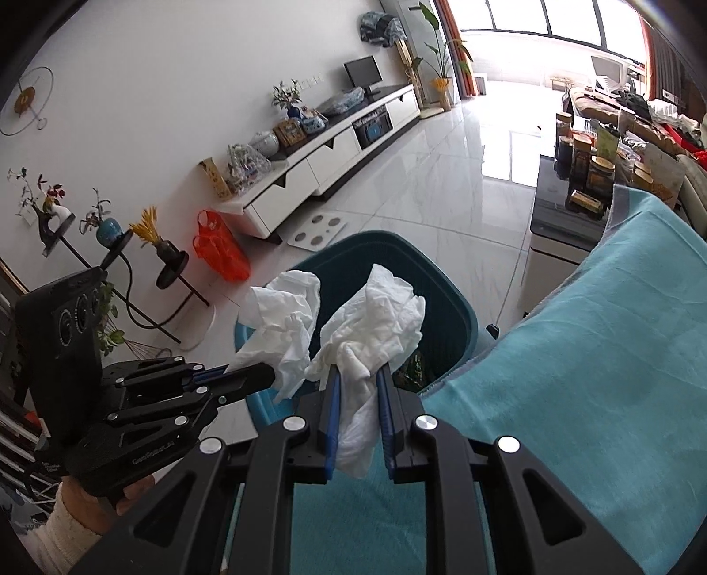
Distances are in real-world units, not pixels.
**Can you estimate how far the point at (508, 326) is from the point at (215, 298)?**
4.9 feet

**Please report the distance between the lens and the point at (336, 106).**
5.2 feet

**Work out how far the point at (359, 165) is from the camera's viewpoint.**
5.8 feet

**Depth of the point at (215, 298) from the viewer?**
4.8 feet

**Need to know if the point at (508, 326) is further from the camera than the point at (212, 272). Answer yes or no.**
no

**Find the distance between the point at (303, 493) and the camera.**
0.4 feet

**Distance between the point at (359, 165) and the point at (303, 493) please**
6.5 feet

